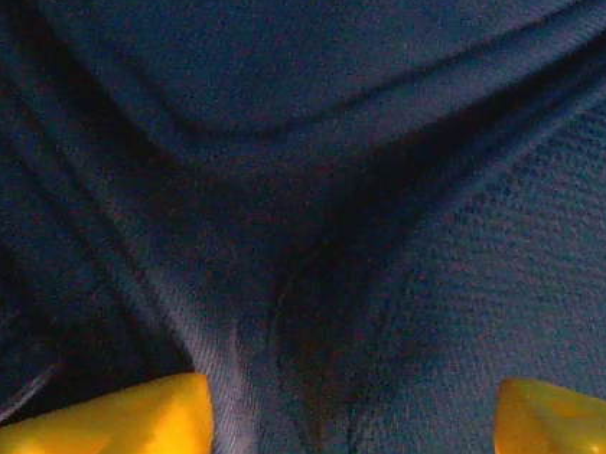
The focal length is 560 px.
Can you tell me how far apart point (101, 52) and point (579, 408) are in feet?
0.275

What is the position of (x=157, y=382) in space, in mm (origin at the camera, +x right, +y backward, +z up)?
(-22, -88, -23)

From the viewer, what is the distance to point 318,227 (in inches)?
4.09

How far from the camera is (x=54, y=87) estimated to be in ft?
0.262

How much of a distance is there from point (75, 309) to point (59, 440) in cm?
2.0

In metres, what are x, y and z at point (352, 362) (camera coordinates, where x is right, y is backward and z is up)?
(0.009, -0.100, -0.024)

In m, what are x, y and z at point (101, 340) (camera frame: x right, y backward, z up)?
(-0.031, -0.090, -0.018)

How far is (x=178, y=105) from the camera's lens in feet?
0.284

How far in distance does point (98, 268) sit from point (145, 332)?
0.012m

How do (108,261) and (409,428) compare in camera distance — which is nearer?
(108,261)

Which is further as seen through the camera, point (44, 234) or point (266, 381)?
point (266, 381)

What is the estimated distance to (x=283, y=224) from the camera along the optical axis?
0.331ft

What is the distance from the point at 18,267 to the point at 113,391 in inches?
0.97

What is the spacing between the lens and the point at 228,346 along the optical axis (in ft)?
0.328

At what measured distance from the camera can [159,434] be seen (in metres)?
0.075

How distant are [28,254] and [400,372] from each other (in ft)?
0.212

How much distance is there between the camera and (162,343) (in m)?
0.092

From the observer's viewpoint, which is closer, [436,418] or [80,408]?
[80,408]

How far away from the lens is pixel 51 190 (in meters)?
0.083

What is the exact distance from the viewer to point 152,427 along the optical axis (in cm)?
7.5
